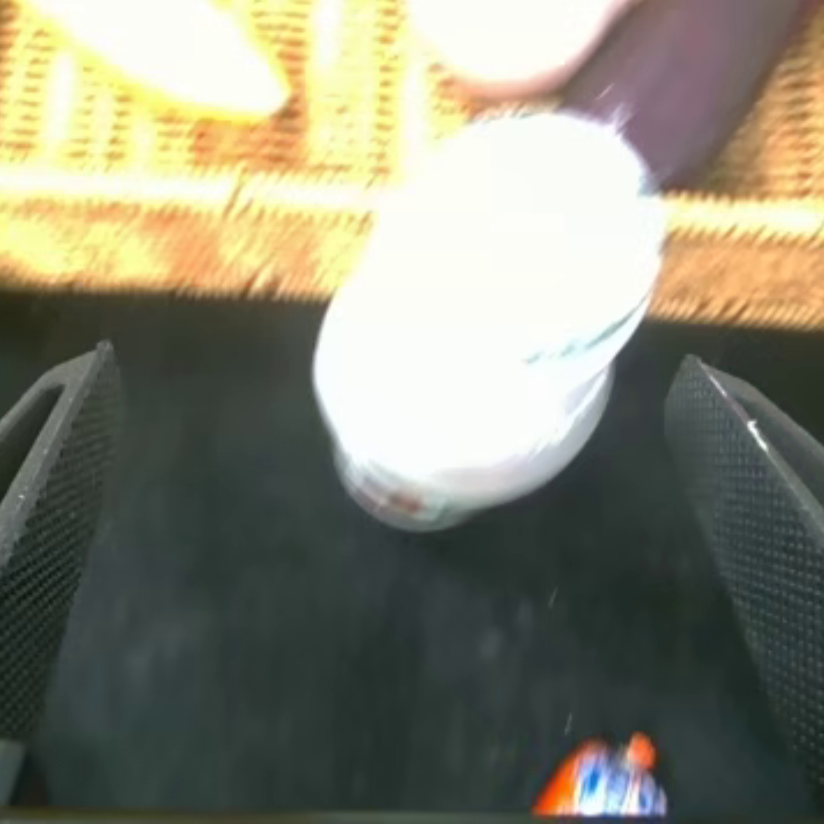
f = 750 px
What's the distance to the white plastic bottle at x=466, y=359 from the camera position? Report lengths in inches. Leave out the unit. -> 3.4
